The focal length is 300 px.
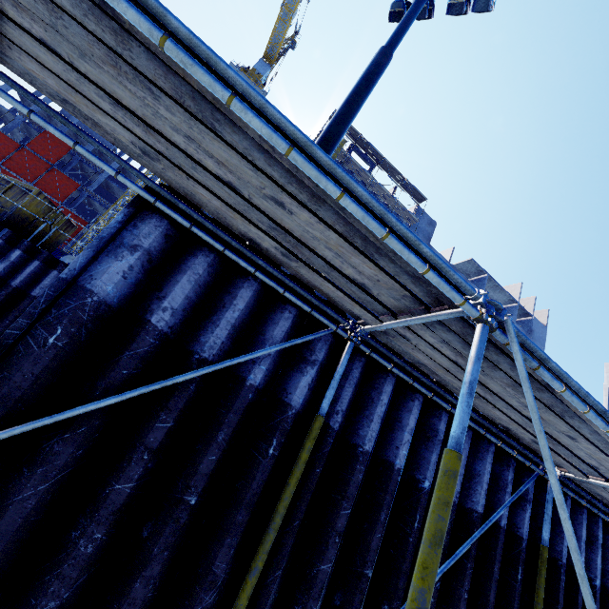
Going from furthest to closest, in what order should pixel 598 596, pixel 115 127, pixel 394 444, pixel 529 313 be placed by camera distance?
1. pixel 529 313
2. pixel 598 596
3. pixel 394 444
4. pixel 115 127

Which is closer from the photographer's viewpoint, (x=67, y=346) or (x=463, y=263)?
(x=67, y=346)

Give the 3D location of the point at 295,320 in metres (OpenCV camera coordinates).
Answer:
(-0.10, 0.17, 3.26)

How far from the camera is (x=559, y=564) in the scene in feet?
14.6

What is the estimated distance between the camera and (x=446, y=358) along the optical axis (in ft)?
10.0

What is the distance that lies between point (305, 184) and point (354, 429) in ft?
8.77

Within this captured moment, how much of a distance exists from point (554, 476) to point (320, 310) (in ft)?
7.67

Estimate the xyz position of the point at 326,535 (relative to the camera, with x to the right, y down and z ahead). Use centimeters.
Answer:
(22, 225, 297)

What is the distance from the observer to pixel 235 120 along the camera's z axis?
1737mm

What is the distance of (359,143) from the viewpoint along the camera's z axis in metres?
37.6

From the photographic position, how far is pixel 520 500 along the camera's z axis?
437 cm

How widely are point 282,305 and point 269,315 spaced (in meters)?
0.16

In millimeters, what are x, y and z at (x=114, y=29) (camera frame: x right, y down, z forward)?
(-1000, -1451, 1604)

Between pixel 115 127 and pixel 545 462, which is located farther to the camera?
pixel 115 127

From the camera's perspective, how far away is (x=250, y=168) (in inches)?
80.3

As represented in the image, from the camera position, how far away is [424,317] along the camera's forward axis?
100.0 inches

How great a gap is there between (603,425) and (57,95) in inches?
196

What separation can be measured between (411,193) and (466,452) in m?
39.8

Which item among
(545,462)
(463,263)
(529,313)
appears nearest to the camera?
(545,462)

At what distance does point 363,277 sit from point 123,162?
226 centimetres

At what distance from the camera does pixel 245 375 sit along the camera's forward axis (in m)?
2.90

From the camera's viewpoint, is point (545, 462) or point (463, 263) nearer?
point (545, 462)

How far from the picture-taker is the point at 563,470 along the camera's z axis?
4.39 metres
